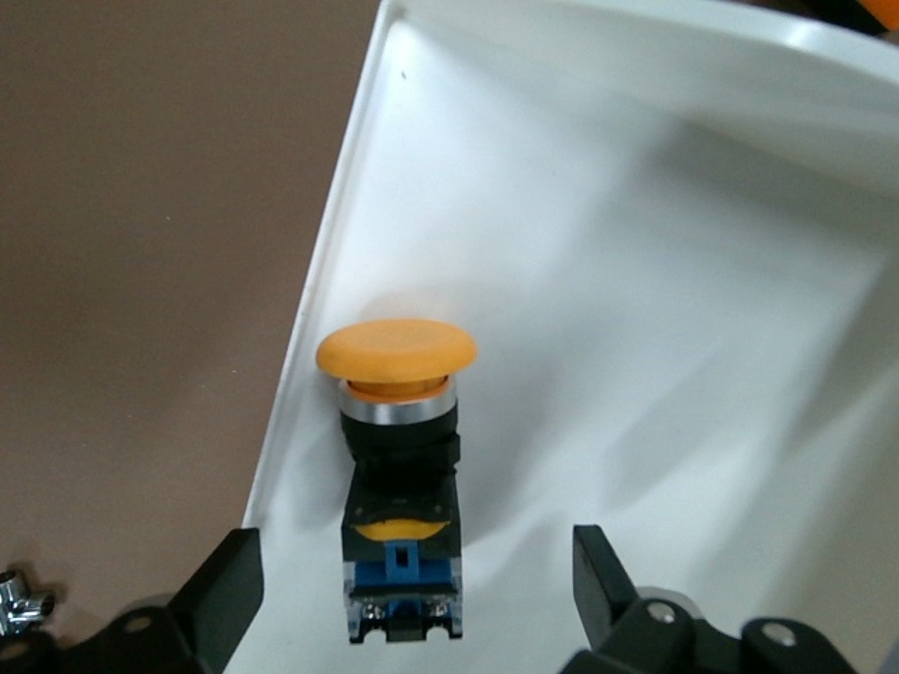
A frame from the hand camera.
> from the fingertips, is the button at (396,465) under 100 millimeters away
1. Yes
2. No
1. Yes
